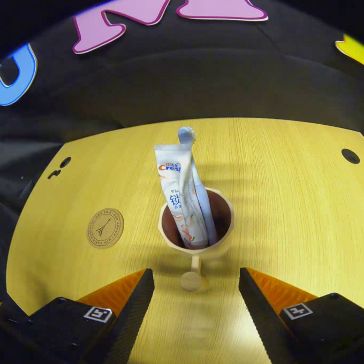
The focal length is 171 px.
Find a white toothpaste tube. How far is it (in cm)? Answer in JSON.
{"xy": [179, 192], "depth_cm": 16.1}
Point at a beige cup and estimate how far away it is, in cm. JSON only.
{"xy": [223, 239], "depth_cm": 15.0}
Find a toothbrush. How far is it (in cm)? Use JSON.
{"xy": [200, 198], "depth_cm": 17.4}
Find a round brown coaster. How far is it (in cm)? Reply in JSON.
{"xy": [105, 228], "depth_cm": 29.8}
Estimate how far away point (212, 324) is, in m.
0.175
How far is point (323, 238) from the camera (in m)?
0.206
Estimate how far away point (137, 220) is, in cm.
29.4
